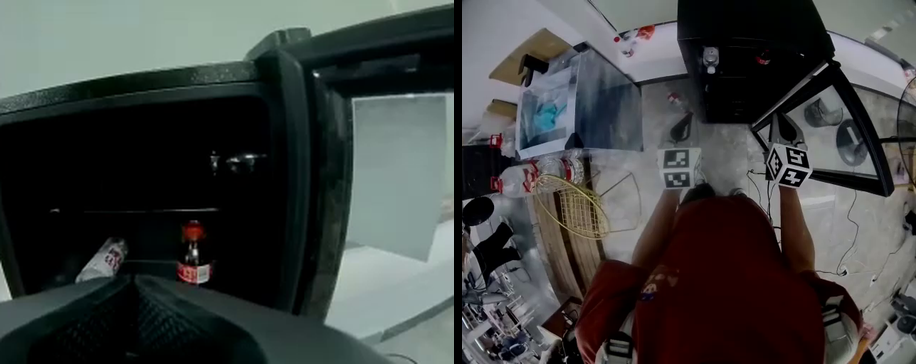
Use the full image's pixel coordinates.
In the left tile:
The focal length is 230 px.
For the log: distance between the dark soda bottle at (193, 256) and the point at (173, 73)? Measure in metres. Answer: Approximately 0.291 m.
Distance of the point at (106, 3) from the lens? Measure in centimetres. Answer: It's roughly 63.7 cm from the lens.
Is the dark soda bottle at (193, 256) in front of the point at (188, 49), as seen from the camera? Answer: yes
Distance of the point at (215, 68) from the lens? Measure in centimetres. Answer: I'd say 23.3 cm.
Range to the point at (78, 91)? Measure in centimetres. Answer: Maybe 20.5 cm.
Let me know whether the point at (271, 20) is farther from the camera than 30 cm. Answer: yes
